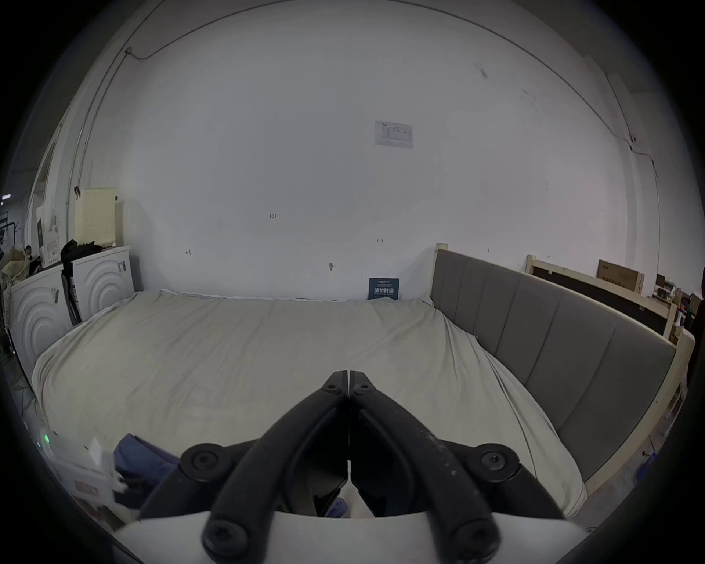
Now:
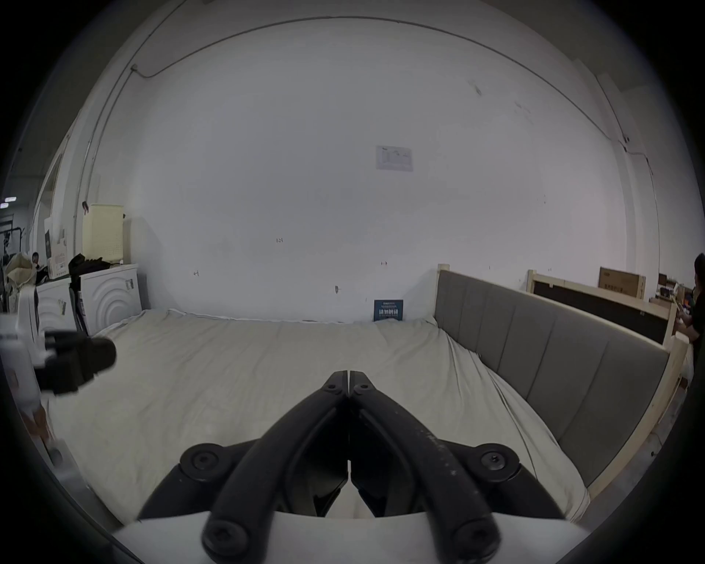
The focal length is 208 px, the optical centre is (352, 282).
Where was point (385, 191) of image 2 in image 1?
[383, 166]
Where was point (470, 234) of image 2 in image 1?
[469, 214]
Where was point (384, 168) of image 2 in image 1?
[383, 144]
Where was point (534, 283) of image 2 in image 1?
[533, 269]
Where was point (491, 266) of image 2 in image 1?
[490, 248]
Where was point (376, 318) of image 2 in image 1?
[370, 297]
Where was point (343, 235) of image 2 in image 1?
[339, 211]
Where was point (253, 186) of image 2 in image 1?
[246, 161]
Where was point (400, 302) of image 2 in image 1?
[396, 281]
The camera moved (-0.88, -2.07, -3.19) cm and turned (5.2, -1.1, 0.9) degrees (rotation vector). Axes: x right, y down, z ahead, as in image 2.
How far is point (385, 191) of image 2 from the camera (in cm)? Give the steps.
In image 1: (383, 166)
Lens distortion: too large to triangulate
Depth by eye ≈ 113.0 cm
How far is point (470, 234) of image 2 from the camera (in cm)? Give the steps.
In image 1: (469, 214)
Lens distortion: too large to triangulate
Depth by eye ≈ 117.9 cm
